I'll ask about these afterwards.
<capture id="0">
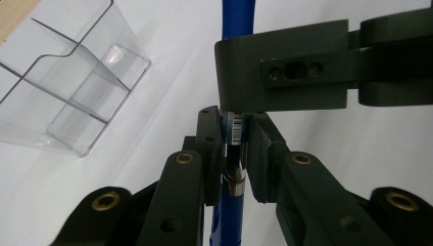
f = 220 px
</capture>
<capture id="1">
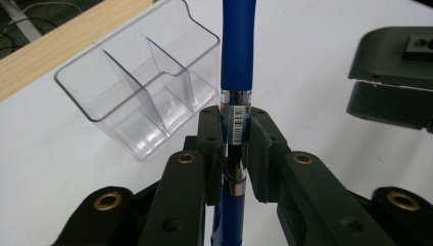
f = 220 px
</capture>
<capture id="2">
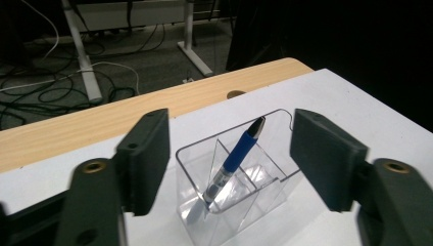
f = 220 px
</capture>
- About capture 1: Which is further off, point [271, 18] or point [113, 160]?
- Point [271, 18].
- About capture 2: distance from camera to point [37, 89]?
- 131.6 cm.
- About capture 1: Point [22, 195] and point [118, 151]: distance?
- 10.3 cm.
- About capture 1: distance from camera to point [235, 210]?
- 11.2 cm.
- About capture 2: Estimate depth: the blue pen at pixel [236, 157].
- 17.1 cm.
